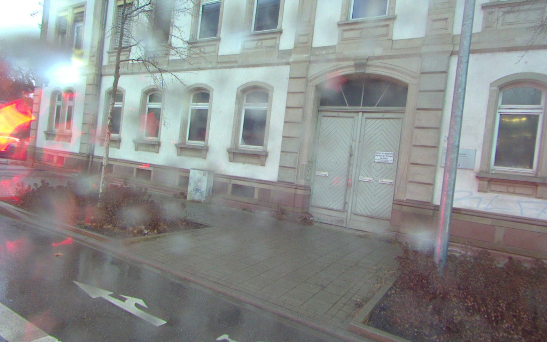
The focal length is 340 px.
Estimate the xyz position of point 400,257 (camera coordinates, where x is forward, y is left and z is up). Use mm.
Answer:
(8248, -3011, -1981)

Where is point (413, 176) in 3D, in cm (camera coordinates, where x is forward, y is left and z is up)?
(835, -335, -12)

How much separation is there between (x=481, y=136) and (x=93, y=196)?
885 centimetres

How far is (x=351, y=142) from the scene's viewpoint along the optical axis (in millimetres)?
9726

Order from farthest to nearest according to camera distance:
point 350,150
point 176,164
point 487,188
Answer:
point 176,164
point 350,150
point 487,188

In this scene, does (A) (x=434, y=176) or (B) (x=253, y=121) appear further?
(B) (x=253, y=121)

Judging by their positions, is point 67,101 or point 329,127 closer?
point 329,127

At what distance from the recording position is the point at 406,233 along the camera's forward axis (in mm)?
8353

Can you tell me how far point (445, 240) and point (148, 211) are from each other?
6.81 m

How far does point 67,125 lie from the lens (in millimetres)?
16490

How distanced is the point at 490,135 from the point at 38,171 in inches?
686

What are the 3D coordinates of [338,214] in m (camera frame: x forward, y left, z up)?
(9.81, -1.83, -1.19)

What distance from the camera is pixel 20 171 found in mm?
15184

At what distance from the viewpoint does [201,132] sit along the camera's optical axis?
39.0ft

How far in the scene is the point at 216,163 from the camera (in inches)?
454

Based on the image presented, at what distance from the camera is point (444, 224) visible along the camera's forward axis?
26.3ft

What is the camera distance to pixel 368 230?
9326 millimetres

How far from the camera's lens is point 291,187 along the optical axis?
1000cm

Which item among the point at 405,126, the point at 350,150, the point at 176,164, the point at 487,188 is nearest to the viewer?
the point at 487,188

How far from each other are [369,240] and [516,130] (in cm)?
392

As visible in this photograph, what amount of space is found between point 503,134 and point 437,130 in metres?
1.35

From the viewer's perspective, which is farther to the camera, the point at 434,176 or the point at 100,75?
the point at 100,75

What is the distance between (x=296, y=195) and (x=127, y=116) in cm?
837
